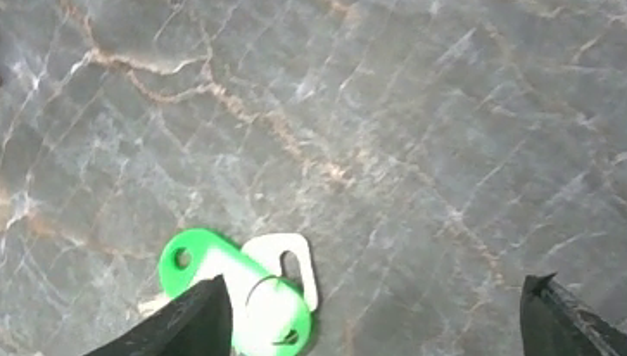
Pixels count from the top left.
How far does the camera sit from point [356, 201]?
200mm.
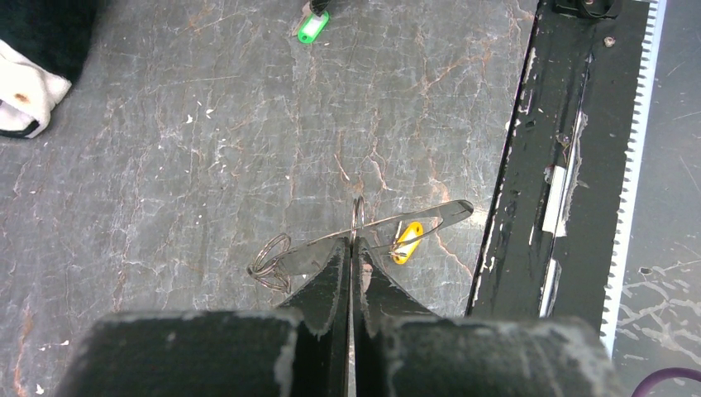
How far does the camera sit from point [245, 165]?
394mm.
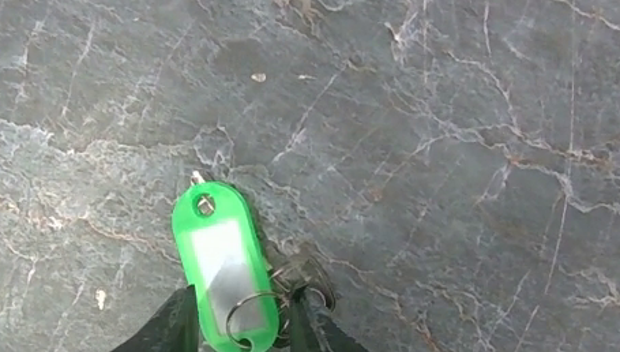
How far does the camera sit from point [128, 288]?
158mm.
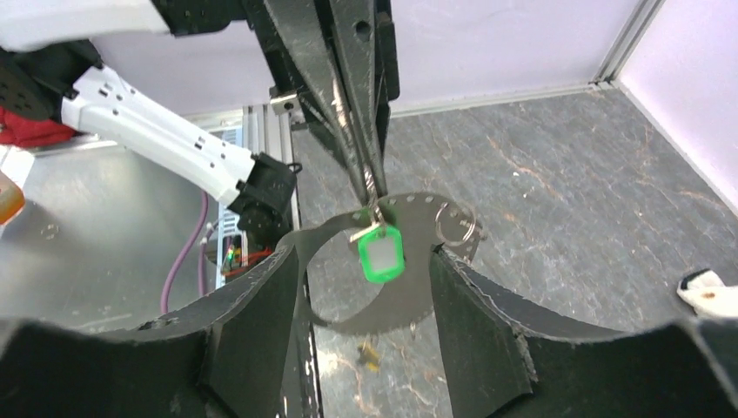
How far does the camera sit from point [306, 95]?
202mm.
